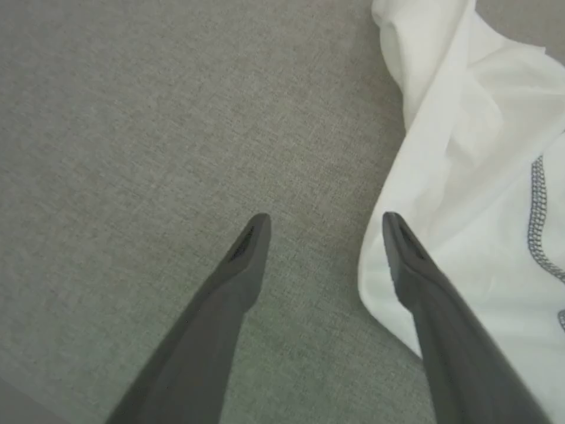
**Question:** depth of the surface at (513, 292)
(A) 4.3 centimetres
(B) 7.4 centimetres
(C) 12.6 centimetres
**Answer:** (C) 12.6 centimetres

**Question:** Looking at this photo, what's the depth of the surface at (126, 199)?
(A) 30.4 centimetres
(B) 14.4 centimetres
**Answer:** (B) 14.4 centimetres

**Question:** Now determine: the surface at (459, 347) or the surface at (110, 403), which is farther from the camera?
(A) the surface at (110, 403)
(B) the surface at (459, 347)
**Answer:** (A) the surface at (110, 403)

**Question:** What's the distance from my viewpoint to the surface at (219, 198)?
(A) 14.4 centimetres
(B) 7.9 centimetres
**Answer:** (A) 14.4 centimetres

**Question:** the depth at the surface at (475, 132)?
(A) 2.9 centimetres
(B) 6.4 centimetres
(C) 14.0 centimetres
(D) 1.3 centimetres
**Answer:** (C) 14.0 centimetres

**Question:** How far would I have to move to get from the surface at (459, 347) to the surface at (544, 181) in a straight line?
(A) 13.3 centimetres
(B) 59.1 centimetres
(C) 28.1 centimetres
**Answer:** (A) 13.3 centimetres

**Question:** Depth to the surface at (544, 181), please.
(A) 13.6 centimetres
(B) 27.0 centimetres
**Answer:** (A) 13.6 centimetres

